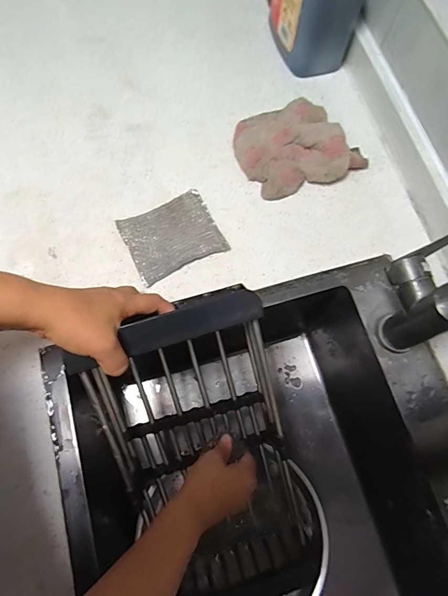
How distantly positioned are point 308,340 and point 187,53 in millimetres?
481

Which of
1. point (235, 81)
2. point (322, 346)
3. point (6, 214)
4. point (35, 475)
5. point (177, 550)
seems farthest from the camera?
point (322, 346)

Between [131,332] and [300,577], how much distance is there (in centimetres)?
39.2

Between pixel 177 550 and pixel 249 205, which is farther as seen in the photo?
pixel 249 205

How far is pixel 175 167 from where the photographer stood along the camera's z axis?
0.494 meters

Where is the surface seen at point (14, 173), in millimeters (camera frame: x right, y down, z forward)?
(-268, -160, 483)

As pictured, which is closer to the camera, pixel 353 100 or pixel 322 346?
pixel 353 100

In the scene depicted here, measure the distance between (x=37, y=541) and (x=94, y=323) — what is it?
0.237 metres

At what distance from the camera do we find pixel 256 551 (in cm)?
48.9

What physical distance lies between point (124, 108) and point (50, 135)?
10.5 cm

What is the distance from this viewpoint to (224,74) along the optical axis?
0.544 m

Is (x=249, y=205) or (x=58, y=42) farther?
(x=58, y=42)

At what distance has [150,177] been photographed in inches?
19.18

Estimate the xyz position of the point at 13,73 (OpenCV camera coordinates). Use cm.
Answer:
(-29.3, -31.4, 52.6)

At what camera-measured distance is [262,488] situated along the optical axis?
0.535 m

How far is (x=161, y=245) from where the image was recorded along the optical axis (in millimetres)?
453

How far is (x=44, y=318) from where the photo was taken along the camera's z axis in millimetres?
303

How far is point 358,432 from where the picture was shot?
629 mm

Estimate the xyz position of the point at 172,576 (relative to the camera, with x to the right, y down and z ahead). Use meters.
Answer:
(-0.044, 0.240, 0.325)

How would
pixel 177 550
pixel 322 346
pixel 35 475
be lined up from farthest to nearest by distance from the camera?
1. pixel 322 346
2. pixel 35 475
3. pixel 177 550

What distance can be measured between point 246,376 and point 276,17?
0.544 metres

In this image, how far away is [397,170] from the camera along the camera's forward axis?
0.519 m

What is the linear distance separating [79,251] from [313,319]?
34.2 centimetres
